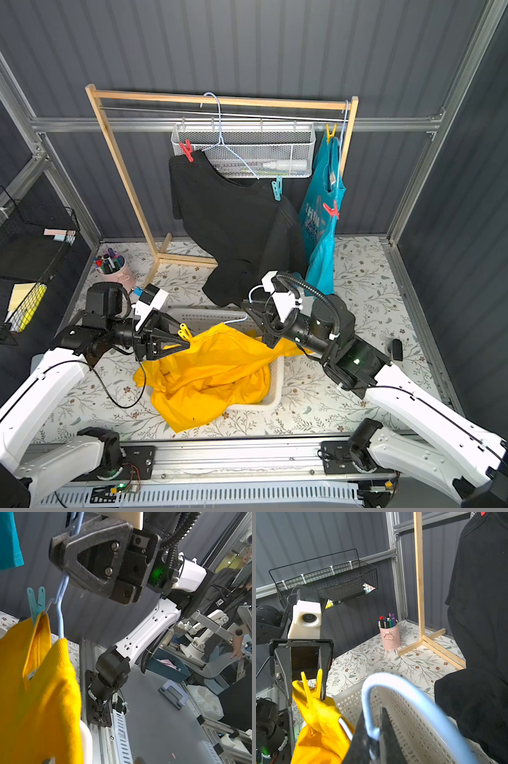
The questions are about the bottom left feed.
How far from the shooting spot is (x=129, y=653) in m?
0.52

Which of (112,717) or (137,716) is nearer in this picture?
(112,717)

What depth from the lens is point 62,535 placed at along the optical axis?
0.489 feet

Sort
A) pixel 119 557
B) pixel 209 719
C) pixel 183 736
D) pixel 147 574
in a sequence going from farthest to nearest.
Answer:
pixel 209 719 → pixel 183 736 → pixel 147 574 → pixel 119 557

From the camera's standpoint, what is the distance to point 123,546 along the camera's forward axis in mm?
197

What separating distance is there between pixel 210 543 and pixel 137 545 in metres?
0.69

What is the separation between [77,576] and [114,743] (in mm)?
427

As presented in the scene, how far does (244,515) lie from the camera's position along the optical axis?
758mm

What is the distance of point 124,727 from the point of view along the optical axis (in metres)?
0.55

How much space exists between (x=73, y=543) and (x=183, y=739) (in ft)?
2.21

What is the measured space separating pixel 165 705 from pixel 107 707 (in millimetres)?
303

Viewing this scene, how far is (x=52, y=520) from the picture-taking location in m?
0.62

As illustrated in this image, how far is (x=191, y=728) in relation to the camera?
2.465ft

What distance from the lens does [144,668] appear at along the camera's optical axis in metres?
0.90

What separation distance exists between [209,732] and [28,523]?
0.94 m

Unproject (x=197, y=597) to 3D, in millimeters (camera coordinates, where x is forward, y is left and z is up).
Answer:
(549, -170, 93)

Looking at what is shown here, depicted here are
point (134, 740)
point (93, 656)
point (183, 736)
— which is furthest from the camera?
point (93, 656)

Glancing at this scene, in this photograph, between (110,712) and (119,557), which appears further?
(110,712)

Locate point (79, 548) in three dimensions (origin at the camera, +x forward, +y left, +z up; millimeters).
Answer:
(154, 37, 63)

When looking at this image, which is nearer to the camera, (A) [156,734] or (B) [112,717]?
(B) [112,717]

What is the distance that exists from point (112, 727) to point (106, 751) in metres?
0.07

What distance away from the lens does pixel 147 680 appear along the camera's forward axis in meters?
0.86

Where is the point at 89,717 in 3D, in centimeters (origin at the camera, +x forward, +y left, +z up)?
(48.7, 9.3, -19.0)
